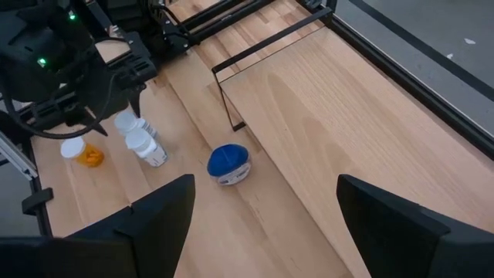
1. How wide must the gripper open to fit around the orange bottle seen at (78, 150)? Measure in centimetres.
4.2 centimetres
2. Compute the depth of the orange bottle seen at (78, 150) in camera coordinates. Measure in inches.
18.1 inches
